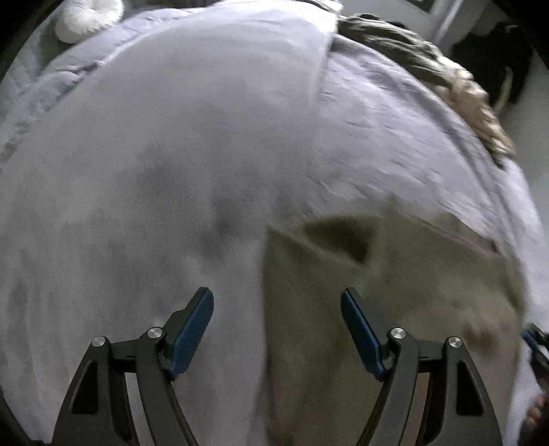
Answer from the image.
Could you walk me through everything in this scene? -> A soft, greyish-lavender cover is spread across most of the view, with a crumpled tan or brownish piece of fabric lying on it at the lower right. A camouflage-like patterned cloth lies near the top right, and a round white object sits in the top left corner. Black gripper fingers with blue tips reach in from the bottom, and striped patches of light fall across the fabric.
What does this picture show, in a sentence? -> A black gripper with blue fingertips is reaching toward a tan piece of fabric lying on a soft greyish-lavender cover.
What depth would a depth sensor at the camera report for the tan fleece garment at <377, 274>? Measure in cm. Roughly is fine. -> 15
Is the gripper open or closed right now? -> It's open.
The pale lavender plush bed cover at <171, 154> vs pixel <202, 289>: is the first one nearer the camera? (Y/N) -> N.
